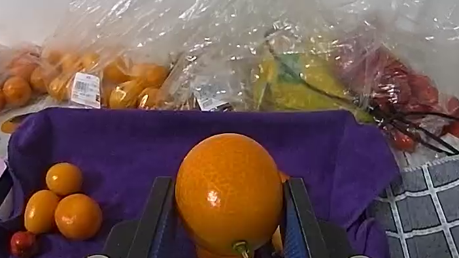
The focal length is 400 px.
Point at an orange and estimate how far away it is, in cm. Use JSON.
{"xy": [226, 189], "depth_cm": 10.5}
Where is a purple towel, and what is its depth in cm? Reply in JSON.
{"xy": [346, 162], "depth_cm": 32.9}
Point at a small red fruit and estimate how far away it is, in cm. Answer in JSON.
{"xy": [23, 242], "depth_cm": 28.8}
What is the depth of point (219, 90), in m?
0.421
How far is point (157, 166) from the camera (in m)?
0.384
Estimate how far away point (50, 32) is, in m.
0.545
